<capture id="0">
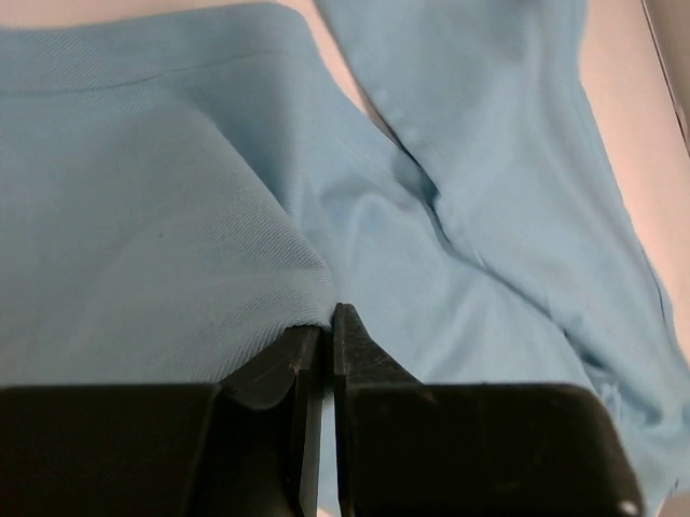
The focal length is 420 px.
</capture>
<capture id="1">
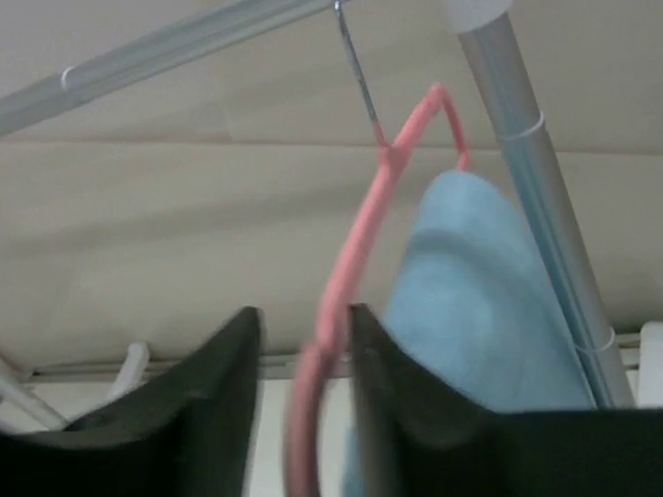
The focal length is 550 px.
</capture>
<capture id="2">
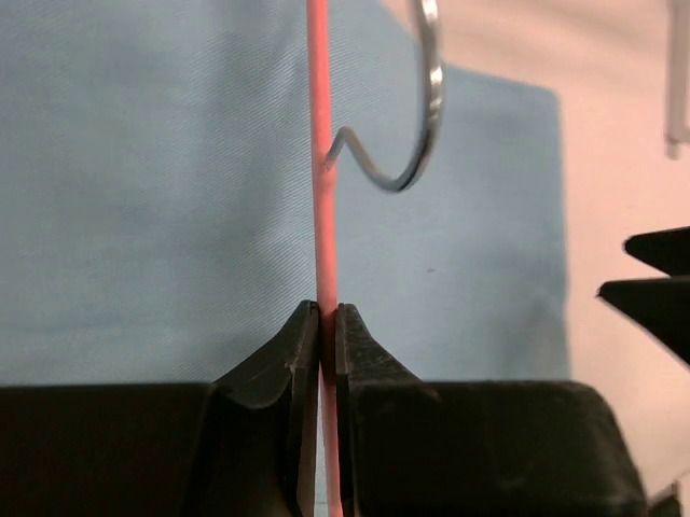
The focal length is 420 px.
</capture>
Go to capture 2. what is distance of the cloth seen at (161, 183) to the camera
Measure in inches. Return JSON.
{"value_in": 8.1}
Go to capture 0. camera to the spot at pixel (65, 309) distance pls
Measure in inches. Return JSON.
{"value_in": 7.2}
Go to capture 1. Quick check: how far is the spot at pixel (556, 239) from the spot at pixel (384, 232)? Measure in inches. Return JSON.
{"value_in": 13.1}
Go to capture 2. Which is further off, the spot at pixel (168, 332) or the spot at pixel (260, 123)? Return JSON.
{"value": "spot at pixel (260, 123)"}
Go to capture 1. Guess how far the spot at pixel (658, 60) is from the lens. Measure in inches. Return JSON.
{"value_in": 16.4}
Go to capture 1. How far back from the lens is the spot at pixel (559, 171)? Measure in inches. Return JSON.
{"value_in": 10.0}
